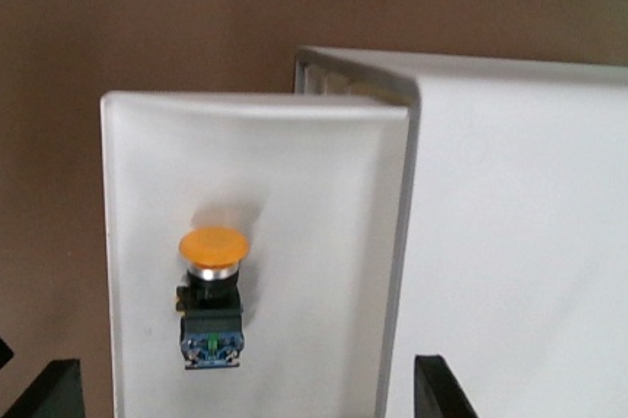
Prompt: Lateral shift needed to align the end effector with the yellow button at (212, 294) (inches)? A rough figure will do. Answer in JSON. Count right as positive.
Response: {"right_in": -1}

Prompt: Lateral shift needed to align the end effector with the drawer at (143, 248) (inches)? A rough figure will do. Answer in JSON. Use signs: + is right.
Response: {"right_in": -3}

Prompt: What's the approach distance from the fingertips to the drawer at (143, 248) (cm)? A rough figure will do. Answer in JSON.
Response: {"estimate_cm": 17}

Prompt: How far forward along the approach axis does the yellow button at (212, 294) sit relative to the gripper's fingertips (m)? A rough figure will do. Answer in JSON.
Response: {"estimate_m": 0.15}

